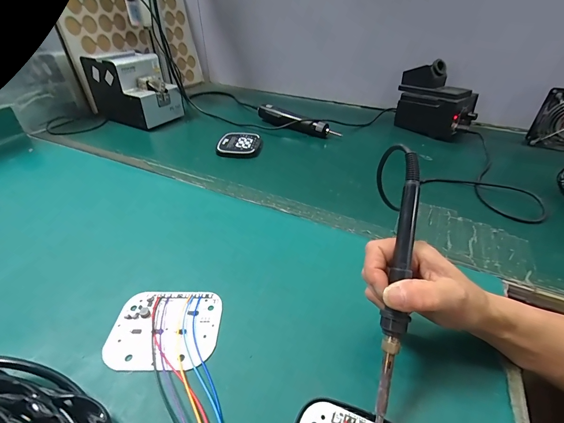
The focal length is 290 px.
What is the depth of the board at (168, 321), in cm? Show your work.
Opposite edges: (109, 333), (218, 333)
Physical size across the view: about 10.9 cm
Apparent size = 218 - 109 = 109 px
Distance from the camera = focal length * physical size / apparent size = 290 * 10.9 / 109 = 29.0 cm
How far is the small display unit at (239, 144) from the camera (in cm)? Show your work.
Opposite edges: (216, 146), (261, 146)
Physical size across the view: about 10.0 cm
Apparent size = 261 - 216 = 45 px
Distance from the camera = focal length * physical size / apparent size = 290 * 10.0 / 45 = 64.4 cm
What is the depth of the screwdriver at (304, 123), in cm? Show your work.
Opposite edges: (257, 109), (342, 136)
Physical size across the view: about 22.1 cm
Apparent size = sqrt((342 - 257)^2 + (136 - 109)^2) = 89 px
Distance from the camera = focal length * physical size / apparent size = 290 * 22.1 / 89 = 72.0 cm
